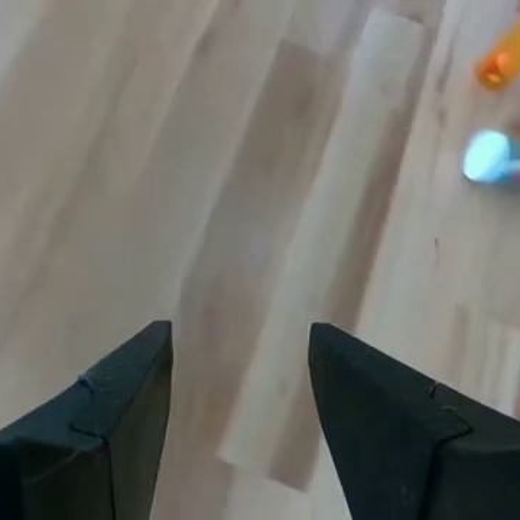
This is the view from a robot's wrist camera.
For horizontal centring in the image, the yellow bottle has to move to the left.
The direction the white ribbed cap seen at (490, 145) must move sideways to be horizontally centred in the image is left.
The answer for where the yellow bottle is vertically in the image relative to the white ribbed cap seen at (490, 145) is up.
